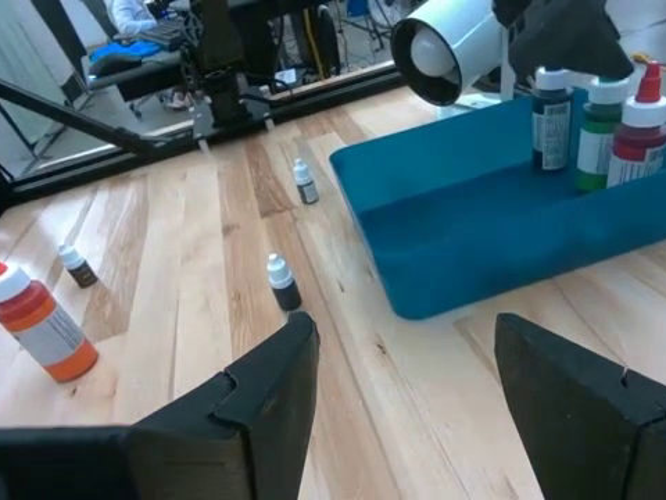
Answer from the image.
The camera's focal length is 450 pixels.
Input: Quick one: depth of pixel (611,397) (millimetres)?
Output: About 62 mm.
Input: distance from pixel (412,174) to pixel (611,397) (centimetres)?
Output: Close to 39.8 cm.
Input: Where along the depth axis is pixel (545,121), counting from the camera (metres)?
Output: About 0.406 m from the camera.
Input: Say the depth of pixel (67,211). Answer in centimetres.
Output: I'd say 64.5 cm.
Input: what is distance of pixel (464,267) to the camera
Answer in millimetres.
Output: 292 mm or so.
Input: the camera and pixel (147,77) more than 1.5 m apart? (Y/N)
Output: N
